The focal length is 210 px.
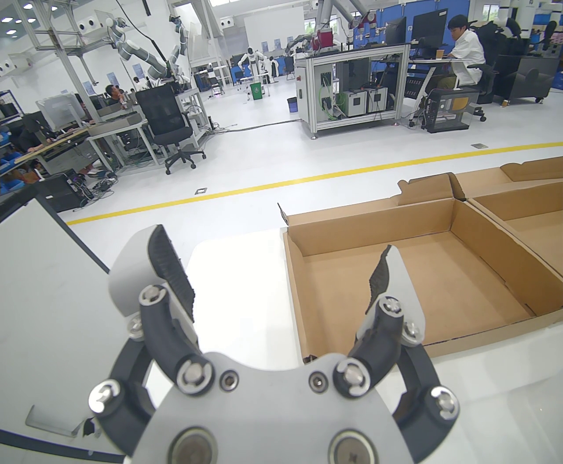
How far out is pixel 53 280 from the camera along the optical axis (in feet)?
1.332

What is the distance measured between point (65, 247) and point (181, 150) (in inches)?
119.27

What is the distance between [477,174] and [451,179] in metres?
0.309

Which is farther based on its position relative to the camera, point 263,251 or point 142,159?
point 142,159

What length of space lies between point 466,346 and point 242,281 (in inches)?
13.07

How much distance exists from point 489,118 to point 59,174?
5.723 metres

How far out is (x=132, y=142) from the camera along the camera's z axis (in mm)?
3595

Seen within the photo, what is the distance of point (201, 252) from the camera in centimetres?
47.4

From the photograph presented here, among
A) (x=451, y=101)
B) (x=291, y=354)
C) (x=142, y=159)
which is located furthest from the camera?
(x=142, y=159)

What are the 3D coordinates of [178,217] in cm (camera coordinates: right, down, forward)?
(-92.8, -16.8, 201.5)

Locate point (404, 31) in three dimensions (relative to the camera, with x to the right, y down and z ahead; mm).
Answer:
(1687, -2645, 2491)

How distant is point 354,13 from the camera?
2826mm

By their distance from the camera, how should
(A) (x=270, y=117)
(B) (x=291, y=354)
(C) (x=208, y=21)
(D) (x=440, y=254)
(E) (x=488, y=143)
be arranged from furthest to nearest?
1. (C) (x=208, y=21)
2. (A) (x=270, y=117)
3. (E) (x=488, y=143)
4. (D) (x=440, y=254)
5. (B) (x=291, y=354)

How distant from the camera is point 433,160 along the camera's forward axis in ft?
6.587

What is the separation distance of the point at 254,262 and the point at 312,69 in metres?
2.897

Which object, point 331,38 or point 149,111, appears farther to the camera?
point 149,111

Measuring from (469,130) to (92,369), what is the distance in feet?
12.351

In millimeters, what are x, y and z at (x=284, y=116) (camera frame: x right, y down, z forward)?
(195, -2254, 3950)

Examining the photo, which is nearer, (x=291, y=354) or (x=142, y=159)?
(x=291, y=354)

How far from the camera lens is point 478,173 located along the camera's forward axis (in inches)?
22.28

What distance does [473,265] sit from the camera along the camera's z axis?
323 millimetres

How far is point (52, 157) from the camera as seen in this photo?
2.683 metres

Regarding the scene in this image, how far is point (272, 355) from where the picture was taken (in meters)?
0.286
